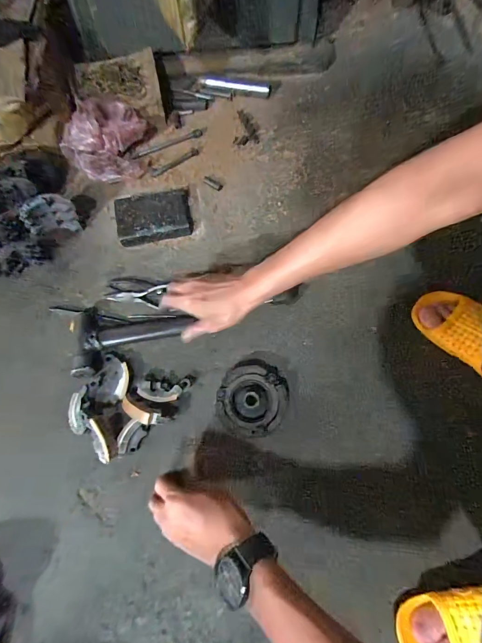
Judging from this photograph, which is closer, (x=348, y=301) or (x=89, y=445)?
(x=89, y=445)

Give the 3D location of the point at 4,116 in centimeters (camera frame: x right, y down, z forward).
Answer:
(-41.3, -35.7, 57.4)

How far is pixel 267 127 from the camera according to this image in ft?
2.339

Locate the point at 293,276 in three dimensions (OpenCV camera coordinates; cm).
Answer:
(6.1, -5.2, 38.1)

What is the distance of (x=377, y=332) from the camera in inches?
20.37

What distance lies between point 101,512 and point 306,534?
0.268 metres

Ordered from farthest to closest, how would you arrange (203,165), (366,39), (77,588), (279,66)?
(366,39) > (279,66) > (203,165) > (77,588)

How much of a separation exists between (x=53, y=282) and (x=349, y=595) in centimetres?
61.5

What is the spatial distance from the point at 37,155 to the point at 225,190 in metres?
0.369

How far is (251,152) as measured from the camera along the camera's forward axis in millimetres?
691

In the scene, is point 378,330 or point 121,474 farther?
point 378,330

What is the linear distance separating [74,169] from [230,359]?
502 mm

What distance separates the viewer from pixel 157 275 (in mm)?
571

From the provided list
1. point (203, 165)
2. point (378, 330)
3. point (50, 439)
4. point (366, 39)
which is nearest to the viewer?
point (50, 439)

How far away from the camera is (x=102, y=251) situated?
1.947 ft

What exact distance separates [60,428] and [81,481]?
0.081m

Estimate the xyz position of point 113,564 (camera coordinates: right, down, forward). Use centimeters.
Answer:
(-15.7, 30.0, 40.2)

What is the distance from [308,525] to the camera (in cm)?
42.7

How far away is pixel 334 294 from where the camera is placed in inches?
20.52

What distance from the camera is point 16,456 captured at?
443mm

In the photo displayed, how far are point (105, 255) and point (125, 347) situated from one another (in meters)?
0.192

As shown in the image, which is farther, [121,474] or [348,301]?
[348,301]

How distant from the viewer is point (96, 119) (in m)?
0.607
